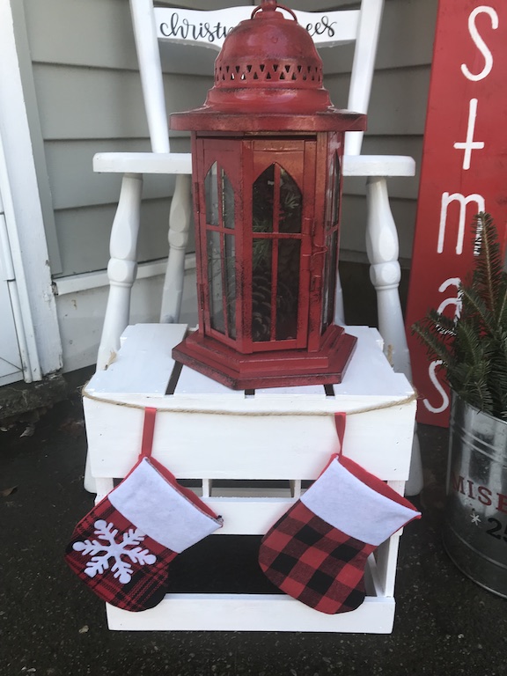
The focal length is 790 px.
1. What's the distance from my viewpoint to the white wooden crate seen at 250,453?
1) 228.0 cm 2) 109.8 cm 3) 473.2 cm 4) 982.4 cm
2
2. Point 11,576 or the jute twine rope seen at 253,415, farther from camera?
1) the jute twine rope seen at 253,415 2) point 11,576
2
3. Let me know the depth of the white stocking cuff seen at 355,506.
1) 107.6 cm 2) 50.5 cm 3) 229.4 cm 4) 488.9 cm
1
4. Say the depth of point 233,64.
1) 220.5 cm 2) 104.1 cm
2
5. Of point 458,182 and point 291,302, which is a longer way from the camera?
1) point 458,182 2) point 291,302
1
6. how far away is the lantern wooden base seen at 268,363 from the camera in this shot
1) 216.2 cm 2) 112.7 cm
2
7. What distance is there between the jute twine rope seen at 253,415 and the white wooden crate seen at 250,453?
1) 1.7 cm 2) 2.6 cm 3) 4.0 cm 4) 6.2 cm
4
